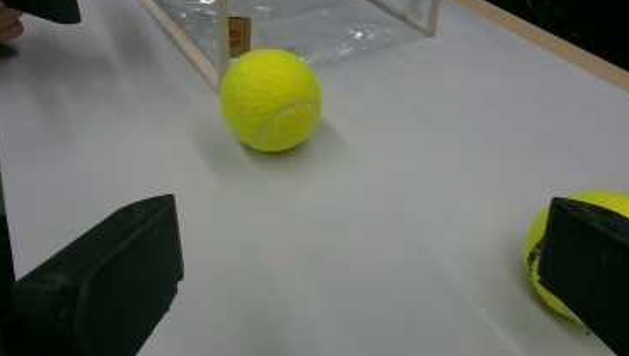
I'd like to know how much farther pixel x=48, y=50 is than pixel x=51, y=120 from where the camera is. I need it in inches. Leave out the unit.
Answer:
2.5
How far off is pixel x=369, y=145 from whoever took this picture, in inches? Leave out the unit.
Answer:
10.8
Which of pixel x=353, y=114 and pixel x=387, y=31 is at the front, depth-wise?
Answer:
pixel x=353, y=114
Pixel x=69, y=269 or pixel x=503, y=147, farther from camera?
Answer:
pixel x=503, y=147
How much distance lies between pixel x=369, y=145 and pixel x=69, y=269, point to point, in inches? Leave out the unit.
Answer:
9.3
I want to know how far pixel x=387, y=31 is from pixel x=51, y=120. I need it in inches. Leave out the unit.
Answer:
12.7
